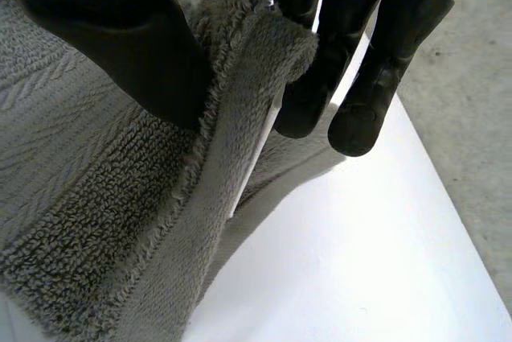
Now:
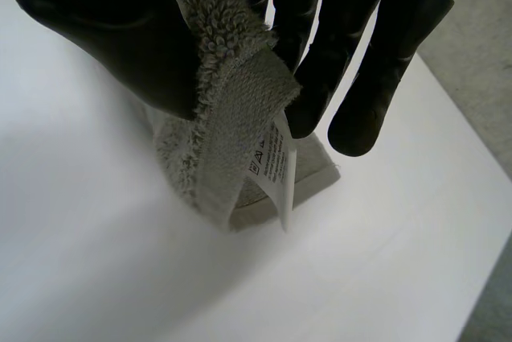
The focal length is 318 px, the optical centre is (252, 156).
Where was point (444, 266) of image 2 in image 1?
out of view
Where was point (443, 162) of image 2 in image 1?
[443, 305]
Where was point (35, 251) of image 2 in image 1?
out of view
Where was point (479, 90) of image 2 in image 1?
[484, 187]
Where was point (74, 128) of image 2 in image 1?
out of view
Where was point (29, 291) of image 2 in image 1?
out of view
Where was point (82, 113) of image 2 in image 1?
out of view
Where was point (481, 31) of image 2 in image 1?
[498, 114]
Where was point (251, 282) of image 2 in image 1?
out of view
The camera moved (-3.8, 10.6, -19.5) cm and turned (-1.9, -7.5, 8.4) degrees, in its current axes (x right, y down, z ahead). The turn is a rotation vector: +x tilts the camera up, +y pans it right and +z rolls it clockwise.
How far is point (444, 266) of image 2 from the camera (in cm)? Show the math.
Match in image 1: out of view, so can't triangulate
Depth by eye ~ 39.0 cm
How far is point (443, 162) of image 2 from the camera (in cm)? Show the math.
Match in image 1: (443, 305)
Lens distortion: small
With the camera's turn undone = (443, 305) rotated by (1.9, 7.5, -8.4) degrees = (523, 271)
Parallax in y = 271 - 162 = 109 px
Pixels from centre = 271 - 156 = 115 px
Depth = (focal length * move down - pixels from centre * move ahead) / parallax = (318 * 10.6 - 115 * (-19.5)) / 109 = (3370.8 - (-2242.5)) / 109 = 5613.3 / 109 = 51.5 cm
